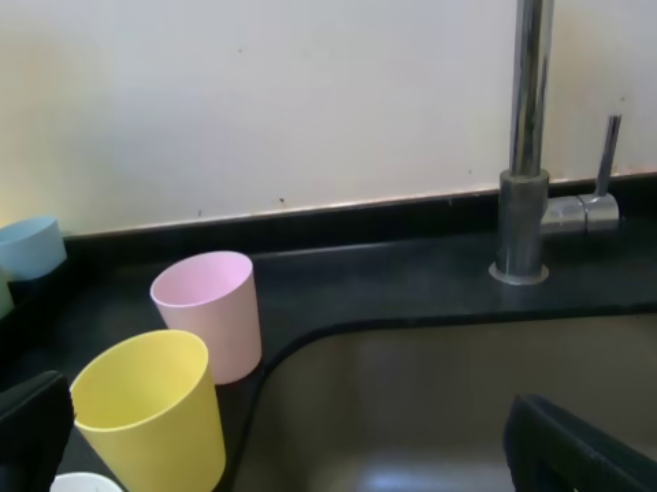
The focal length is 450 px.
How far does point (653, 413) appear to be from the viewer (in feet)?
1.298

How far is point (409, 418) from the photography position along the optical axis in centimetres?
41.2

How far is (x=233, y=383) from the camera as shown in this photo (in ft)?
1.108

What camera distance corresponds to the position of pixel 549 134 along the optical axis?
47.4 centimetres

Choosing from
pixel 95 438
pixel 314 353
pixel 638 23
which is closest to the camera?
pixel 95 438

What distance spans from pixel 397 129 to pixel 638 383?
1.008ft

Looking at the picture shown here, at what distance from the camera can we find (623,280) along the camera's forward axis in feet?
1.303

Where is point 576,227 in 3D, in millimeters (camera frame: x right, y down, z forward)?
(203, -15, 387)

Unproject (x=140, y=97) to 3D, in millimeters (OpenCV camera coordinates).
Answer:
(-202, -159, 464)

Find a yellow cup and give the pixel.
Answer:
(155, 409)

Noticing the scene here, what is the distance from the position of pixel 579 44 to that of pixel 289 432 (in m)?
0.441

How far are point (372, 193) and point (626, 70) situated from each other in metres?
0.261

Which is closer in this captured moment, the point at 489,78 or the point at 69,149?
the point at 489,78

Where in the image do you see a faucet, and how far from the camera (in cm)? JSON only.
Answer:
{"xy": [522, 137], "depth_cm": 36.6}

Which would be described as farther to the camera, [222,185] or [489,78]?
[222,185]

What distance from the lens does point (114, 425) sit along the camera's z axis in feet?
0.810

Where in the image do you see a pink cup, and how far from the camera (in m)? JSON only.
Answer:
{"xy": [211, 313], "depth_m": 0.299}

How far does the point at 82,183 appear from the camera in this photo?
506 millimetres

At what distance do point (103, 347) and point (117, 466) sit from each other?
20.8cm

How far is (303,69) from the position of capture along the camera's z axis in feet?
1.475
